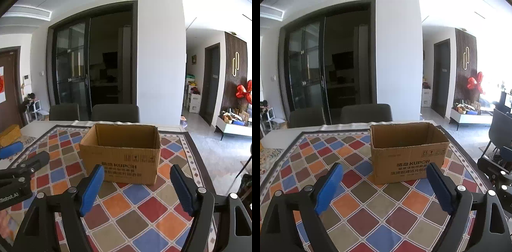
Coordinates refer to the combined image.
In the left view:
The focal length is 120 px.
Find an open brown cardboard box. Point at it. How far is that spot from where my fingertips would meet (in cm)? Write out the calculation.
Where the fingertips would meet: at (138, 166), depth ~ 12.9 cm
Open brown cardboard box: at (121, 153), depth ~ 30.5 cm
Forward = object depth - fingertip depth = 30.5 - 12.9 = 17.6 cm
Right of the fingertips ~ -4.0 cm
Down from the fingertips ~ 1.5 cm
Straight-line distance = sqrt(forward**2 + right**2 + down**2) = sqrt(17.6**2 + (-4.0)**2 + 1.5**2) = 18.1 cm
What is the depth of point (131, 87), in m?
1.504
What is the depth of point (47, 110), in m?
1.713
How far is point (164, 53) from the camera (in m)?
1.168
